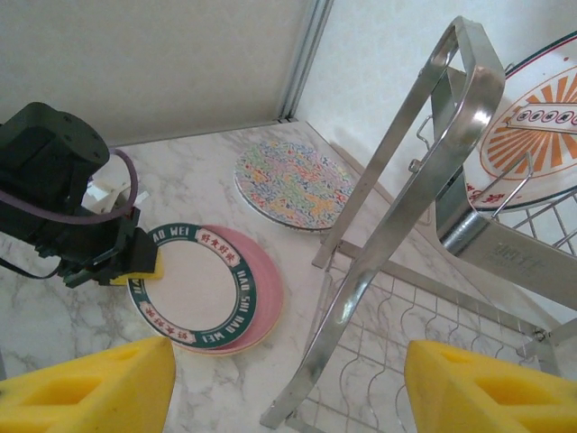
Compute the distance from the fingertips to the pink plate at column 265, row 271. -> 44.9 centimeters
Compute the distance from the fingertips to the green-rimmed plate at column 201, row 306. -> 40.6 centimeters
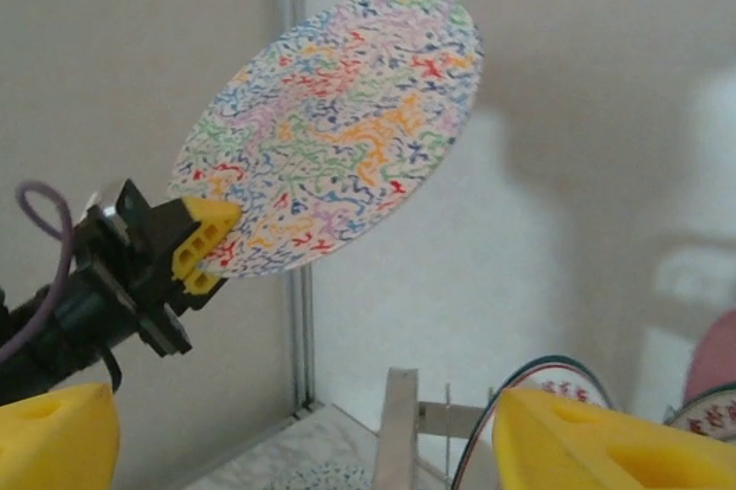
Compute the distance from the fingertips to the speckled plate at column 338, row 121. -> 28.5 centimeters
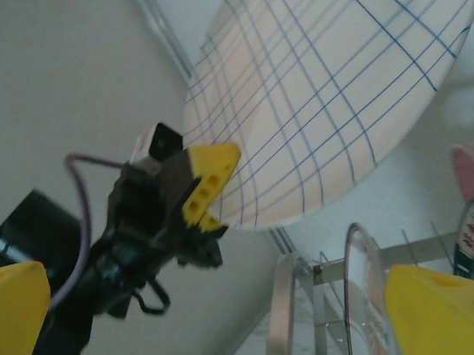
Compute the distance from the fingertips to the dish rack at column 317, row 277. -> 34.8 centimeters
